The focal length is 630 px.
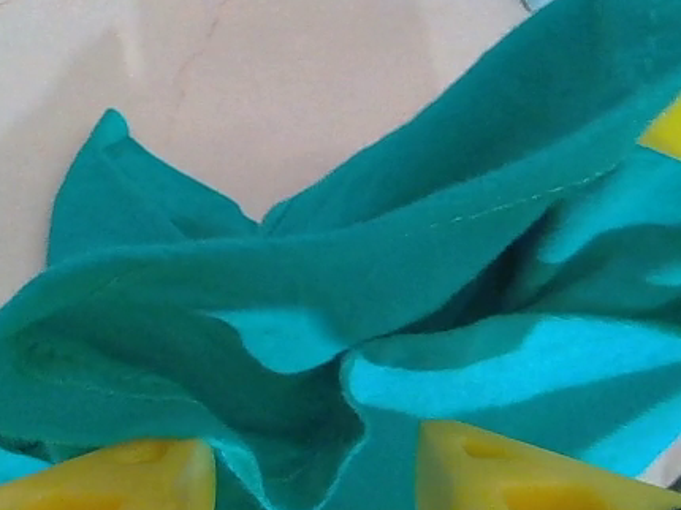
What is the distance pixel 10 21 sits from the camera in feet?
1.07

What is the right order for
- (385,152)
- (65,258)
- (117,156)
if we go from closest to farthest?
(385,152) → (65,258) → (117,156)

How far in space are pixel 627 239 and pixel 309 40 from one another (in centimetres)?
36.7

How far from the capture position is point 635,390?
0.11 metres

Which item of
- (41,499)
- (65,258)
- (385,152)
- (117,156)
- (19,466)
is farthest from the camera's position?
(117,156)

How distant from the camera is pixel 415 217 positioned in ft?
0.27

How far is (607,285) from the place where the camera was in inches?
3.89

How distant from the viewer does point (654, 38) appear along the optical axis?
0.230ft

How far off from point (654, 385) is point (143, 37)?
1.128ft

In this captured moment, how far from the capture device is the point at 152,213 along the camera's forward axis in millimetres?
314

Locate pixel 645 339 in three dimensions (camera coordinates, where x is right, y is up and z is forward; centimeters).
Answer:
(4.8, -1.3, 10.2)

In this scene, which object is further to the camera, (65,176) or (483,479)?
(65,176)

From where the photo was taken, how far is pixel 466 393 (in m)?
0.11

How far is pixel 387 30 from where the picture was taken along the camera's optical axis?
0.47 meters

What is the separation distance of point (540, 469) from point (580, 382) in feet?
0.12

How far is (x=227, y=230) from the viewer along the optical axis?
33.6 cm

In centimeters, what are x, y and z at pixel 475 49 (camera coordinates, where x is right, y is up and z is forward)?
(11.1, 16.9, 51.0)

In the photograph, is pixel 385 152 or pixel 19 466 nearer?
pixel 385 152

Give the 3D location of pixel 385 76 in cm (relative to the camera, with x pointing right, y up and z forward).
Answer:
(3.3, 13.0, 45.0)

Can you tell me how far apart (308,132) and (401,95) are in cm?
9.1

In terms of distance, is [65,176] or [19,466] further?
[65,176]

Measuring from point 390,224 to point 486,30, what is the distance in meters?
0.50
